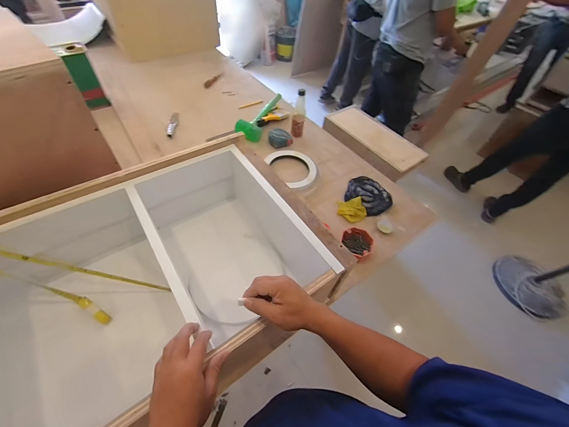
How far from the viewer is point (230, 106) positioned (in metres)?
1.215

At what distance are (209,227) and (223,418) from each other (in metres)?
0.915

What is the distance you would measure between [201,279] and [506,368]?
6.192 feet

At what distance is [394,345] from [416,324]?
1331 millimetres

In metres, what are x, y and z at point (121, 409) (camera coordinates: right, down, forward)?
(-0.322, 0.388, 0.512)

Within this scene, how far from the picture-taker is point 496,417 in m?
0.237

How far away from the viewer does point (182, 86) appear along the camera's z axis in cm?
134.3

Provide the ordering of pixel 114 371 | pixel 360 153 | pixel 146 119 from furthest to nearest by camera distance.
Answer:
pixel 360 153, pixel 146 119, pixel 114 371

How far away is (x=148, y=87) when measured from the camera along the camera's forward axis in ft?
4.292

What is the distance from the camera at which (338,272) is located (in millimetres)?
522

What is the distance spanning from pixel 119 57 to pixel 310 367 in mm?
1962

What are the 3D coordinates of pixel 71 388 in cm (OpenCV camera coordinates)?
(-42.9, 35.2, 52.1)

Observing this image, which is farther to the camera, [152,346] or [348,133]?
[348,133]

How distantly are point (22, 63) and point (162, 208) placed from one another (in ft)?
1.474

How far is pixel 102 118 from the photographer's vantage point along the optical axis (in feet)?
3.564

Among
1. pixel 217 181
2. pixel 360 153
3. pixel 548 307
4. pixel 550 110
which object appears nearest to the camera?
pixel 217 181

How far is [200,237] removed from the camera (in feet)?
2.678

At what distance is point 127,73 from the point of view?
1351 mm

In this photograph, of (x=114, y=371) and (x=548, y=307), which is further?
(x=548, y=307)

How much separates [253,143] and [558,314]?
6.411ft

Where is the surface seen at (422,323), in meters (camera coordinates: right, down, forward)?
(0.799, 0.637, 1.500)

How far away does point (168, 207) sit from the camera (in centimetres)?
83.3

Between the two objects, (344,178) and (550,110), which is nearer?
(344,178)
